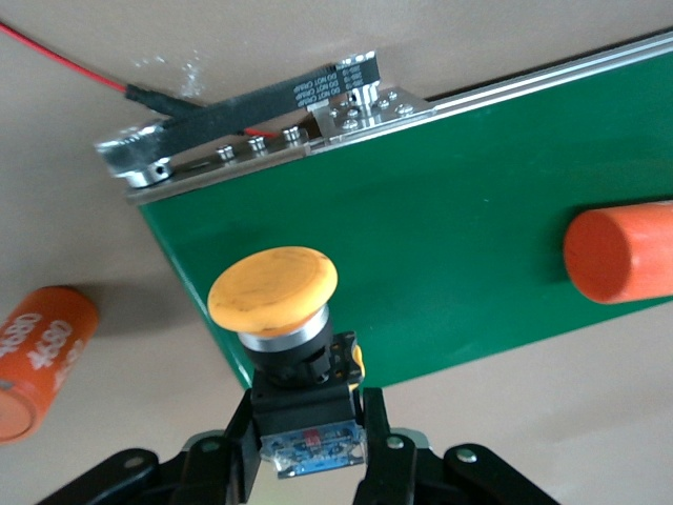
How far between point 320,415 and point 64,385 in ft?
0.838

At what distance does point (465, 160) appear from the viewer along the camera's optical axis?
0.590 feet

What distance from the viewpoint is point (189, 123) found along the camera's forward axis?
16.0 cm

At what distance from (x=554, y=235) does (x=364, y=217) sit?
0.332 ft

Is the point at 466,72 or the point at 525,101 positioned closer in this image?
the point at 525,101

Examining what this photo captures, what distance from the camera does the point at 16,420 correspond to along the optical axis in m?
0.203

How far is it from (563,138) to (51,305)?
29.1 cm

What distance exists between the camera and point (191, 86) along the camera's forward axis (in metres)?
0.210

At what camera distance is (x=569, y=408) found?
0.410 meters

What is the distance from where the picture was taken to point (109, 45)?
196mm

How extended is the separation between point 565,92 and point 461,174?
54 millimetres

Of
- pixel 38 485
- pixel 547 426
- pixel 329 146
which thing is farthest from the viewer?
pixel 547 426

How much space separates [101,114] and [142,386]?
0.200 meters

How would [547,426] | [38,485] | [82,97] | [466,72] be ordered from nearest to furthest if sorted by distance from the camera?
1. [82,97]
2. [466,72]
3. [38,485]
4. [547,426]

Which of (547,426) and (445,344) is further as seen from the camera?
(547,426)

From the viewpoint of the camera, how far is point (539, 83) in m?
0.172

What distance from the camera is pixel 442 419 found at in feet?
1.265

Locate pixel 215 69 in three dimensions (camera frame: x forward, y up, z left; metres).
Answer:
(0.208, 0.096, 0.064)

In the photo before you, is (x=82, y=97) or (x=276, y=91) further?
(x=82, y=97)

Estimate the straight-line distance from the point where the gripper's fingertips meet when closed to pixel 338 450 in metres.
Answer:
0.024

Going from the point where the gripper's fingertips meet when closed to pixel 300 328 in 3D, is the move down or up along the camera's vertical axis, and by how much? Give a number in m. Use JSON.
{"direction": "up", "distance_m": 0.041}

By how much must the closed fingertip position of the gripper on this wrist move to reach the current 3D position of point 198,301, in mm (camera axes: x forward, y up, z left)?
(35, 41, 59)

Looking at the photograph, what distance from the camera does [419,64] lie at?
222 millimetres

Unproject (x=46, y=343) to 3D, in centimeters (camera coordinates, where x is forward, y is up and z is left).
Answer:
(22.1, -4.7, 16.1)

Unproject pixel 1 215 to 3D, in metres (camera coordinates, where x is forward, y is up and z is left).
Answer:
(0.228, 0.024, 0.191)

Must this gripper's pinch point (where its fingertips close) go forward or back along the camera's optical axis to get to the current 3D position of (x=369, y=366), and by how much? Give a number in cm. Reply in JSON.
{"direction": "forward", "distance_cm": 6.9}

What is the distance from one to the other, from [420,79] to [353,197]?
93mm
